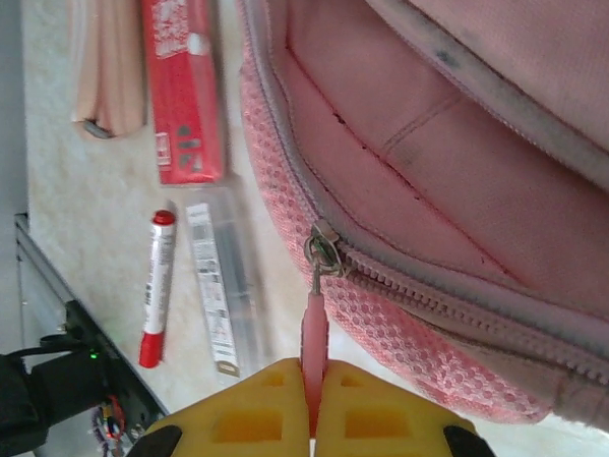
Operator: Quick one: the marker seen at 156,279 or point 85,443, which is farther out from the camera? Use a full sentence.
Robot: In terms of distance to the camera, between point 85,443 and the marker seen at 156,279 the larger belongs to point 85,443.
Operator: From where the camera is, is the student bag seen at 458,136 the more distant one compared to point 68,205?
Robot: no
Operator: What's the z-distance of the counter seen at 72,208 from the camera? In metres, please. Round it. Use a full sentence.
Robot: Along the camera's viewing axis, the counter seen at 72,208 is 0.44 m out.
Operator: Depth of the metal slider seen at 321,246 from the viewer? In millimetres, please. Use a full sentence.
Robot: Measured from the camera, the metal slider seen at 321,246 is 109 mm away.
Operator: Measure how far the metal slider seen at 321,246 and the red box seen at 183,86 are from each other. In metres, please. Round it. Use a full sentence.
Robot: The distance of the metal slider seen at 321,246 from the red box seen at 183,86 is about 0.19 m.
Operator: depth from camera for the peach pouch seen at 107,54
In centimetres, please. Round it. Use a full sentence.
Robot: From where the picture was taken, the peach pouch seen at 107,54 is about 29 cm away.
